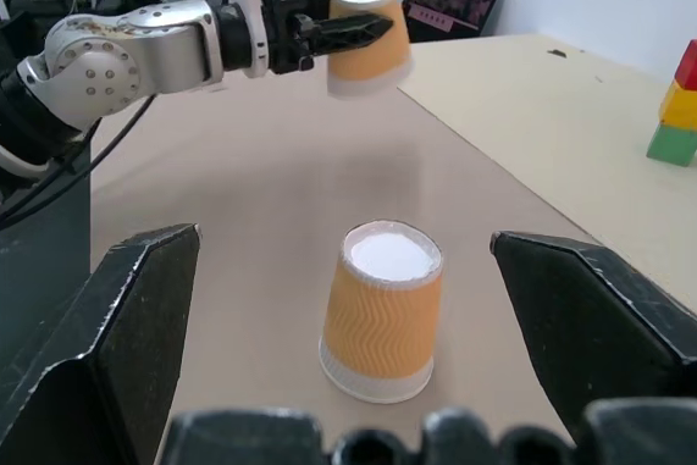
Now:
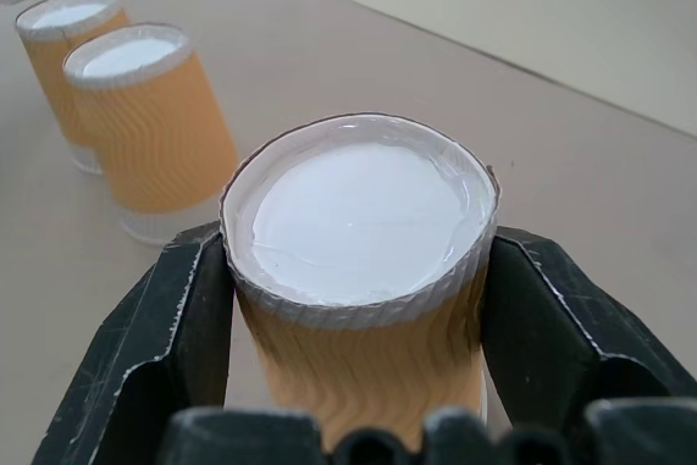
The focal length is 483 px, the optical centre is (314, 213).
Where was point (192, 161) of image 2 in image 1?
[412, 346]
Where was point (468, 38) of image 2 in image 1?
[631, 251]
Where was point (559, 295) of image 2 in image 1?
on the gripper
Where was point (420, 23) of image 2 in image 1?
[584, 220]
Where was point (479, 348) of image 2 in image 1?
on the gripper
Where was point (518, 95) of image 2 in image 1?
hidden
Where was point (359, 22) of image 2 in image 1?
[525, 202]
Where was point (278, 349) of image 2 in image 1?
on the gripper
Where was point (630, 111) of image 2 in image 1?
out of view
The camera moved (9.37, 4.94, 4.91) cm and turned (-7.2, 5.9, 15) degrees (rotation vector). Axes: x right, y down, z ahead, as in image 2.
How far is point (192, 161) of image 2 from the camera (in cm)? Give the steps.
In image 1: (412, 346)
Lens distortion: small
With the camera's turn undone = (412, 346) rotated by (7.2, -5.9, -15) degrees = (382, 259)
Shift in x = 382 − 192 = 190 px
Pixels from centre = 382 − 314 = 68 px
Depth = (focal length × move right − pixels from centre × move ahead) ÷ shift = (483 × 9.37 − 68 × 4.91) ÷ 190 = (4525.71 − 333.88) ÷ 190 = 4191.83 ÷ 190 = 22.1 cm
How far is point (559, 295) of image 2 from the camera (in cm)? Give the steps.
In image 1: it moves with the camera, so can't triangulate
Depth by eye ≈ 6.8 cm
